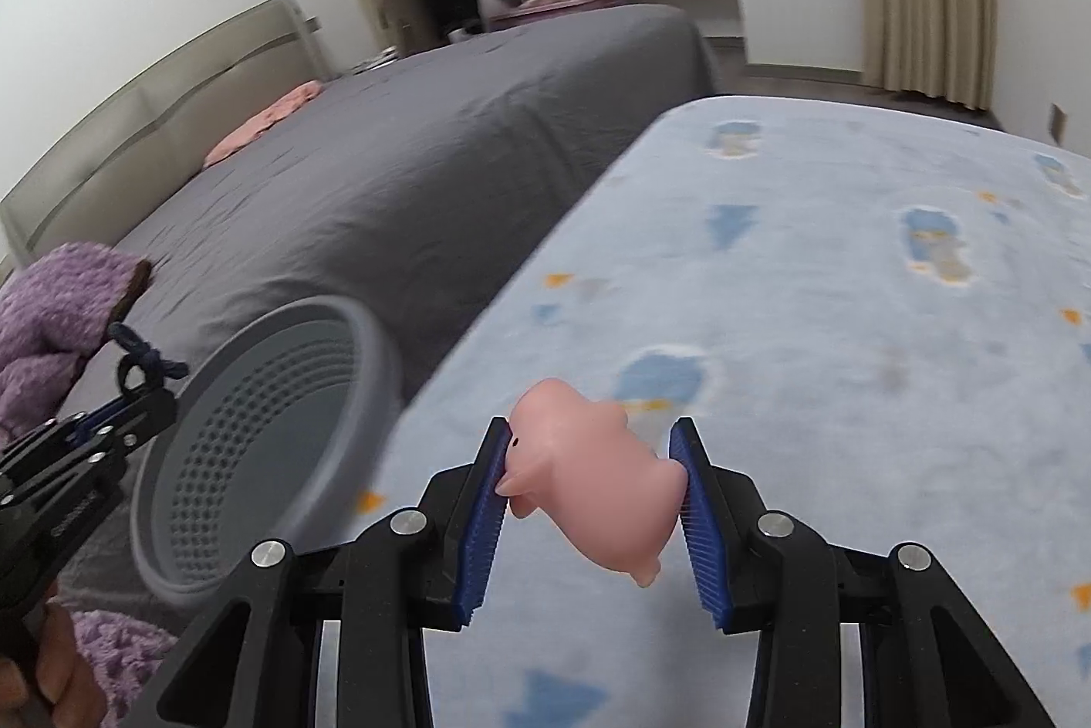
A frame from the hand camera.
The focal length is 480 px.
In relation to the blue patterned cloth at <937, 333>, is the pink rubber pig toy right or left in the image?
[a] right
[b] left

b

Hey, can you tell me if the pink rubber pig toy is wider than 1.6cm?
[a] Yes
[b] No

a

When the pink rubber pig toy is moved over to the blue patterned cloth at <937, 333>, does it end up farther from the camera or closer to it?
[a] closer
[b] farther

b

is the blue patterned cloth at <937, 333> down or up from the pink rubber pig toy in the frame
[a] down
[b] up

b

